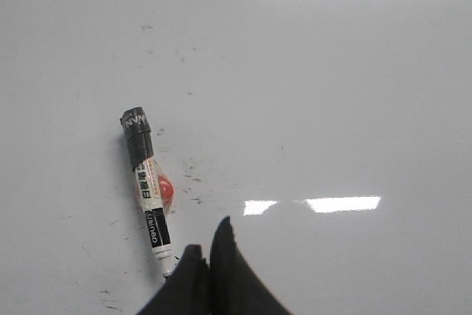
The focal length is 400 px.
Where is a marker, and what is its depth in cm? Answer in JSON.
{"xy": [134, 121], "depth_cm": 31.3}
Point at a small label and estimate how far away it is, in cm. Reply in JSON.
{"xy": [156, 222], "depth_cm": 30.4}
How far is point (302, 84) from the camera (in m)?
0.347
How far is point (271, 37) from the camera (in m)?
0.353
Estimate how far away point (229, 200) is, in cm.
33.3
